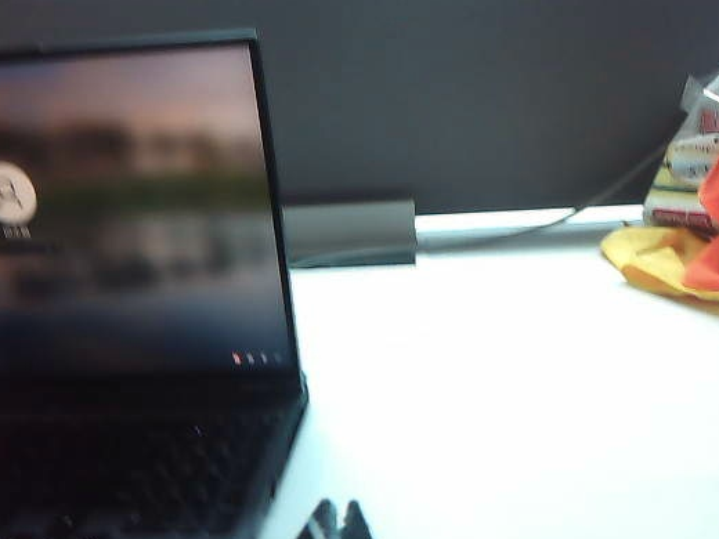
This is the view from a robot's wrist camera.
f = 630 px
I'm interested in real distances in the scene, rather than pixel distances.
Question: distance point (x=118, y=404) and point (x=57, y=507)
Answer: 10.2 centimeters

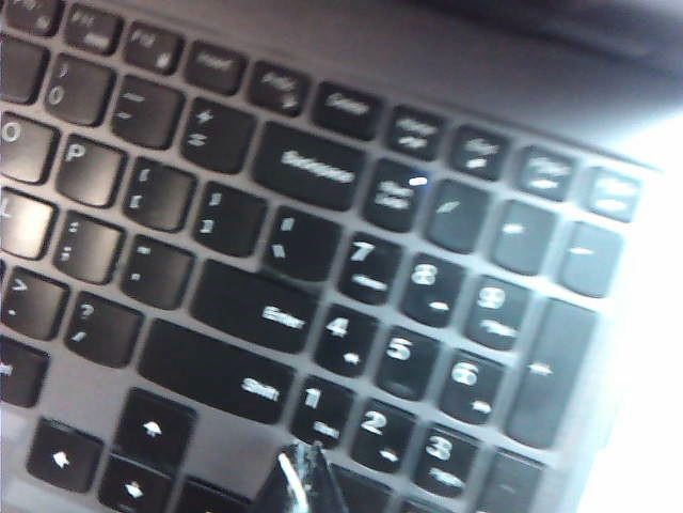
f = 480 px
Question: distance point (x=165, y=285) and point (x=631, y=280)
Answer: 11.0 centimeters

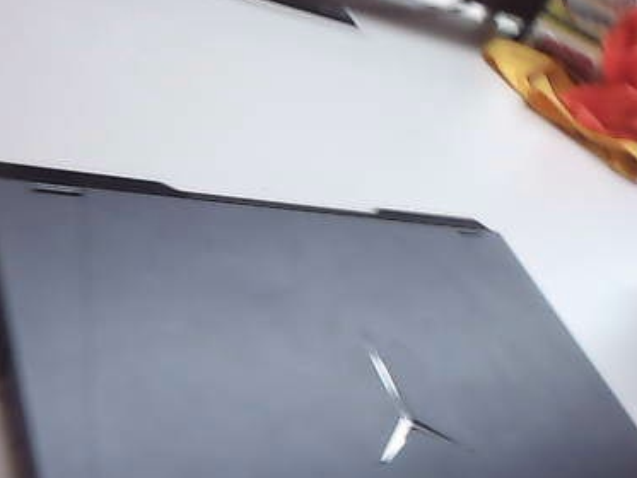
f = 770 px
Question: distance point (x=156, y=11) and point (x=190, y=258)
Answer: 31.0 centimeters

